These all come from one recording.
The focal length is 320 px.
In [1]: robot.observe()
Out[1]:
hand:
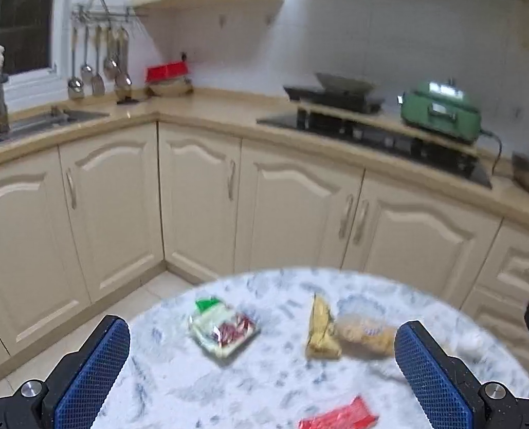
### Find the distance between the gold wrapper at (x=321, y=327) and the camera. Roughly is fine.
37 cm

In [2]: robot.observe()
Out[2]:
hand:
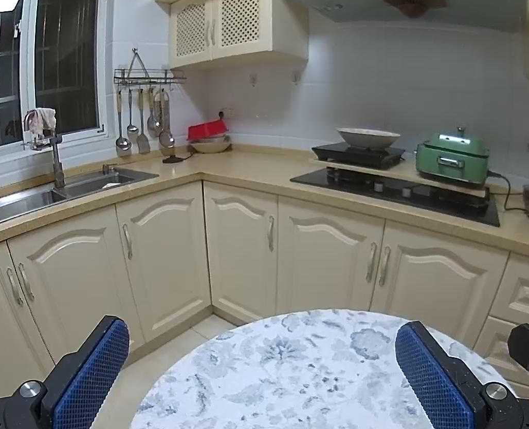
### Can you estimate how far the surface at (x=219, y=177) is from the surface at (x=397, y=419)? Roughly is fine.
120 cm

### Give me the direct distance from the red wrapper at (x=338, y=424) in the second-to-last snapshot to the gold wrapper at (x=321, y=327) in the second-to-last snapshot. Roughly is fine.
13 cm

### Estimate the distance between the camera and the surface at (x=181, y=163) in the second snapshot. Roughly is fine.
161 cm

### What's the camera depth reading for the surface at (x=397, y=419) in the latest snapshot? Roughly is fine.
36 cm

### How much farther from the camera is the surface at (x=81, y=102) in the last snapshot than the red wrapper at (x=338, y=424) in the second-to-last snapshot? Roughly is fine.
127 cm

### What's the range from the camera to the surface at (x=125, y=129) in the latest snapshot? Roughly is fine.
172 cm

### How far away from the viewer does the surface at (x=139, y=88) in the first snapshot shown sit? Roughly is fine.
169 cm

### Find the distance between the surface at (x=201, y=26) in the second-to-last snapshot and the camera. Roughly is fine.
162 cm

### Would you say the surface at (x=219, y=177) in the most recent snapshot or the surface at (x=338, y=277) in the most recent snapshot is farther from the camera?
the surface at (x=219, y=177) in the most recent snapshot

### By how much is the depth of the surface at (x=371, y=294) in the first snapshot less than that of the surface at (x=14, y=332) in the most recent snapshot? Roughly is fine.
41 cm

